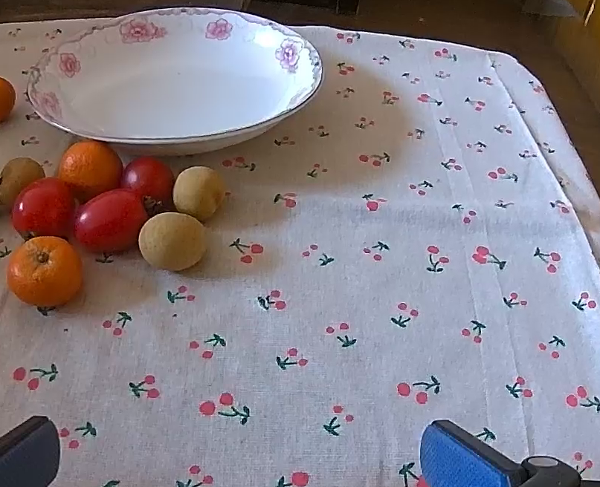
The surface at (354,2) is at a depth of 103 cm.
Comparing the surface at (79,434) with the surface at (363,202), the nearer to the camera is the surface at (79,434).
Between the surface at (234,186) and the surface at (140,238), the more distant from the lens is the surface at (234,186).
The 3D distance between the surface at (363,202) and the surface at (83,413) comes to 18 cm.
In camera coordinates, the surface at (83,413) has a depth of 20 cm.
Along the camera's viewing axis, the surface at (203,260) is 26 cm out.
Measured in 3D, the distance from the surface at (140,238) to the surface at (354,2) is 94 cm.
